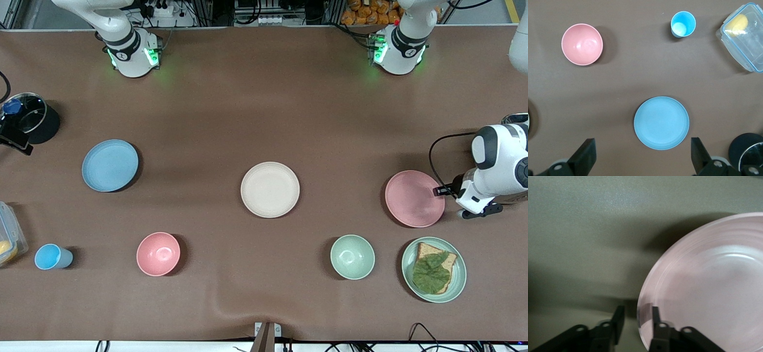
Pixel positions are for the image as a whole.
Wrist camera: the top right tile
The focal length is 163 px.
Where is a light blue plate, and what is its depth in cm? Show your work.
Position in the image: (661, 123)
Opposite edges: (633, 123), (689, 123)
Apparent size = 689 - 633 = 56 px
Physical size ≈ 20.4 cm
Depth = focal length × physical size / apparent size = 163 × 20.4 / 56 = 59.4 cm
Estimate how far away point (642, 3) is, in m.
0.56
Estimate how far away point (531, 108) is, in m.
0.60
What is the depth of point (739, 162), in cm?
53.3
